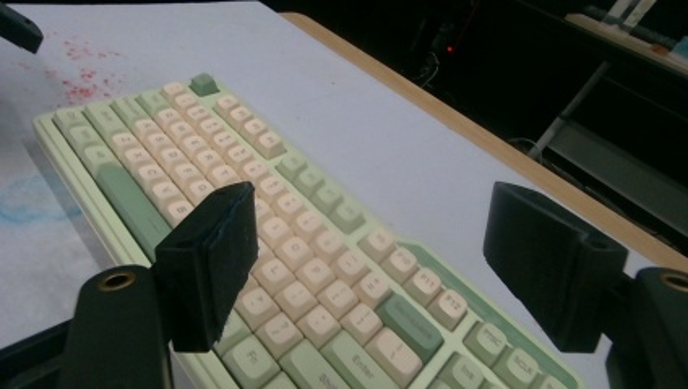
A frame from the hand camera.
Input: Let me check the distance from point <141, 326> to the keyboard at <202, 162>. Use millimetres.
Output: That's roughly 203 mm.
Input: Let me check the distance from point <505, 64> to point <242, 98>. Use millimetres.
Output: That's roughly 1539 mm.
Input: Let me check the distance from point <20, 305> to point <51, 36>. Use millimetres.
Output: That's roughly 310 mm.
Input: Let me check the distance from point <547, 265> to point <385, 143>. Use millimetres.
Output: That's roughly 310 mm.
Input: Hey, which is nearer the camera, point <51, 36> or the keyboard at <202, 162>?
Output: Should be the keyboard at <202, 162>.
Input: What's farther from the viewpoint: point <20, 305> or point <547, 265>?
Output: It's point <20, 305>.
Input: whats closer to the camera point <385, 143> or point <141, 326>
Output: That would be point <141, 326>.
